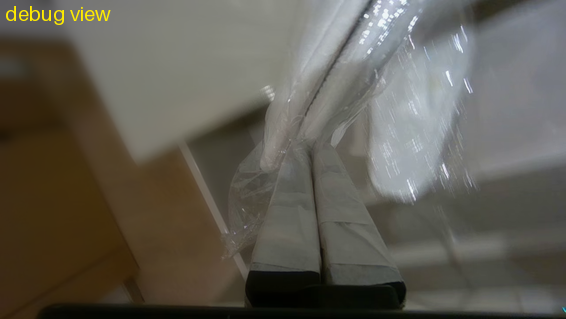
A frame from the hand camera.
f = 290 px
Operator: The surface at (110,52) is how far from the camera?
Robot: About 13 inches.
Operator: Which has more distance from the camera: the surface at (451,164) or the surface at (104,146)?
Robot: The surface at (104,146).
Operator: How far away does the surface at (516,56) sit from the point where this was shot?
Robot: About 14 inches.
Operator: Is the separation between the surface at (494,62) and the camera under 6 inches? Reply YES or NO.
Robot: NO.
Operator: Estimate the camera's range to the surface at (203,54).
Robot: About 11 inches.
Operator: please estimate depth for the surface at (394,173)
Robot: About 17 inches.
